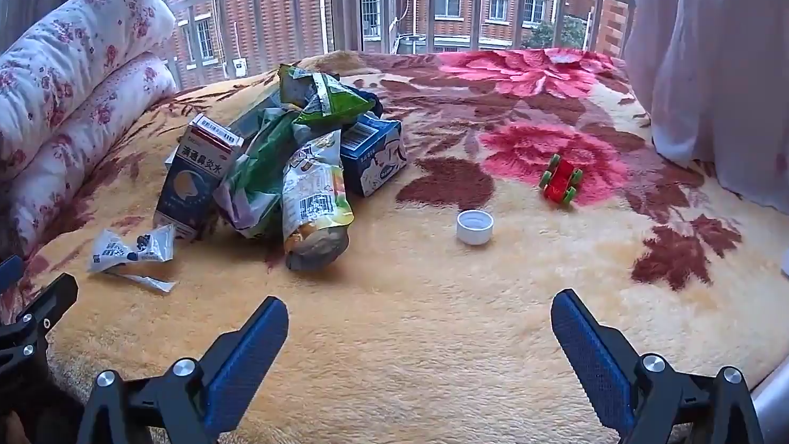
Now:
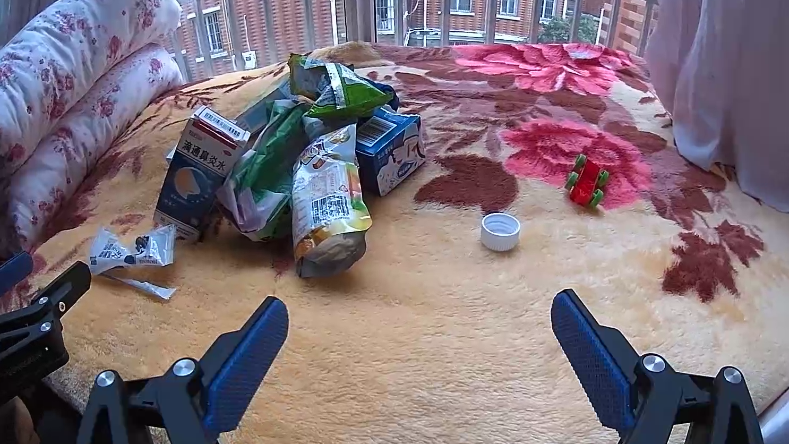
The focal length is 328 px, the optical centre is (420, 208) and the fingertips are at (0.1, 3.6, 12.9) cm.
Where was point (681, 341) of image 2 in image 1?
[649, 326]
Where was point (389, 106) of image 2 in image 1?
[372, 113]
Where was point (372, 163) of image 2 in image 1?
[356, 165]
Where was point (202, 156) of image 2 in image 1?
[199, 160]
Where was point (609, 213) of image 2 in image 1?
[583, 209]
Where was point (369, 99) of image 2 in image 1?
[353, 106]
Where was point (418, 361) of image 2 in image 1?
[395, 341]
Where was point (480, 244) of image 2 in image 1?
[456, 239]
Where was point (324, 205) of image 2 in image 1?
[310, 203]
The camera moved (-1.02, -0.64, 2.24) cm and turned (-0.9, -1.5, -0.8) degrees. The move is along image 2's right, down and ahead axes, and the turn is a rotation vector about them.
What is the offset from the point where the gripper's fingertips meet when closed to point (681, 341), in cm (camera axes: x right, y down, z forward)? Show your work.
Same point in image 1: (649, 326)
Lens distortion: too large to triangulate
Estimated depth: about 15.5 cm
Right of the camera: about 17.8 cm
Down from the camera: about 9.1 cm
Offset = (right, down, depth) - fingertips = (17.8, 9.1, 15.5) - (0.1, 3.6, 12.9) = (17.7, 5.5, 2.6) cm
Between the fingers? no
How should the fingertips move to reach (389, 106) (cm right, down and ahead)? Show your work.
Same point in image 1: (372, 113)
Lens distortion: small
With the camera's turn undone = (372, 113) rotated by (0.9, 1.5, 0.8) degrees = (382, 107)
Parallax in x = 382 - 389 = -7 px, too small to triangulate
Estimated depth: about 33.4 cm
Right of the camera: about -3.2 cm
Down from the camera: about -10.8 cm
Offset = (right, down, depth) - fingertips = (-3.2, -10.8, 33.4) - (0.1, 3.6, 12.9) = (-3.3, -14.4, 20.5) cm
Between the fingers? no
